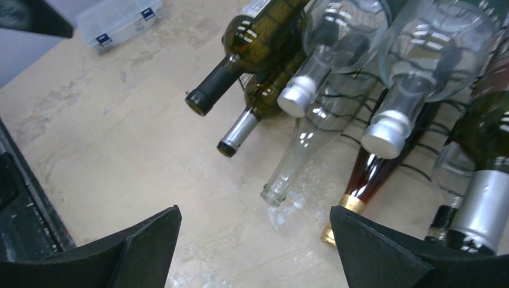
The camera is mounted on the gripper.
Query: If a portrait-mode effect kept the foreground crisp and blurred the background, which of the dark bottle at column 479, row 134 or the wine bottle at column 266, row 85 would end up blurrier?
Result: the wine bottle
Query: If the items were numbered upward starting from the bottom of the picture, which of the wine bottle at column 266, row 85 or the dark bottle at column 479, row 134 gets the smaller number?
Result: the dark bottle
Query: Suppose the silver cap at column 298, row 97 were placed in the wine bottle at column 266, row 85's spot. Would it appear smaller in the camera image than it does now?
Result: yes
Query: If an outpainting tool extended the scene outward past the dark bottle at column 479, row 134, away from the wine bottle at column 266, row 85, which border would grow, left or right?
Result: right
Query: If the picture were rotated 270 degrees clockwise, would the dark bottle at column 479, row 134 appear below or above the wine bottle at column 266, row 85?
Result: above
